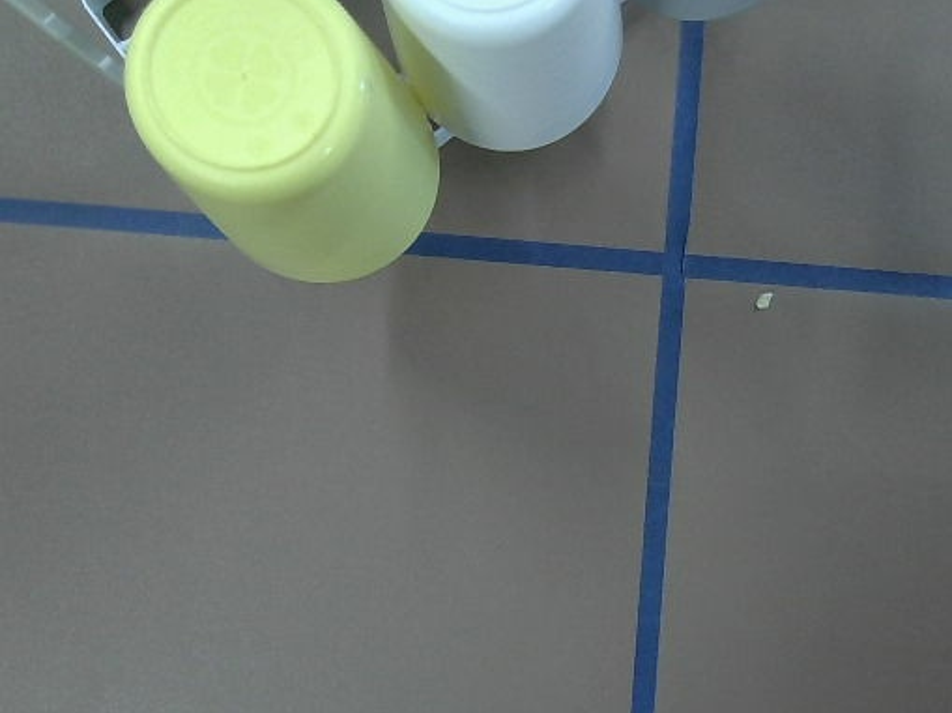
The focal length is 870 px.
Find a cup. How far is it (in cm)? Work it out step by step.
Position in the image: (264, 100)
Edges: (194, 200), (369, 42)
Size in the image = sqrt((369 - 194)^2 + (200 - 42)^2) = 236 px
Physical size ≈ 5.9 cm
Depth = focal length * physical size / size in the image = 870 * 5.9 / 236 = 21.8 cm
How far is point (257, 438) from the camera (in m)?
0.359
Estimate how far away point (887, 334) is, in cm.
37.2
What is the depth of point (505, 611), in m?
0.366
